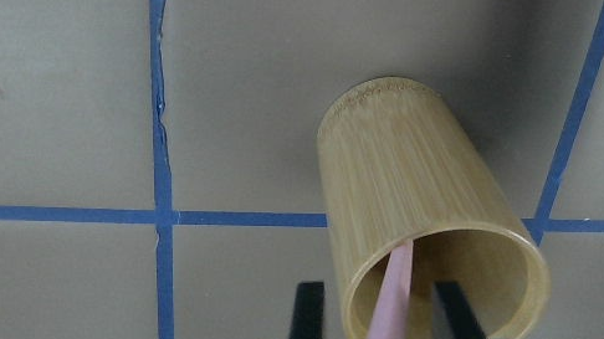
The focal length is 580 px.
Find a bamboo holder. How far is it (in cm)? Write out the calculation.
Location: (413, 171)
Edges: (333, 258), (497, 186)
Apparent span = √((497 − 333)² + (258 − 186)²) = 179 px
Actual span ≈ 7.4 cm
Depth = focal length × actual span / apparent span = 580 × 7.4 / 179 = 24.0 cm
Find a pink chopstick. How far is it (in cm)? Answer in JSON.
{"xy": [384, 322], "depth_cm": 14.4}
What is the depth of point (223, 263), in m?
0.363
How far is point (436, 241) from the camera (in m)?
0.300
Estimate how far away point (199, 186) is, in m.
0.336
